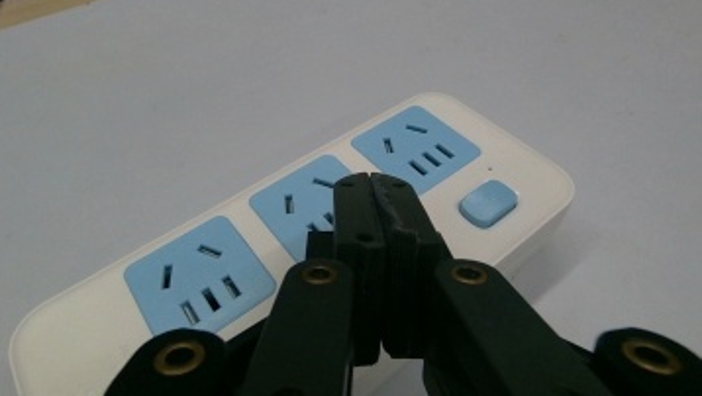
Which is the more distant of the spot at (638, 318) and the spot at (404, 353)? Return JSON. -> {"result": "spot at (638, 318)"}
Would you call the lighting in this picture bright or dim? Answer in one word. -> Dim
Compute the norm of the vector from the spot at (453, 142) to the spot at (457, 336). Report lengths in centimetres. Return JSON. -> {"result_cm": 9.6}
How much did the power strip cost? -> I can't tell its price from the photo.
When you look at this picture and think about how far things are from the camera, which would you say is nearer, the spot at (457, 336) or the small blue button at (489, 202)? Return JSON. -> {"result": "spot at (457, 336)"}
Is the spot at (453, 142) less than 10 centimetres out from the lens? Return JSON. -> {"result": false}
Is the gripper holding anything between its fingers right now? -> No, its fingers are closed together with nothing visible between them.
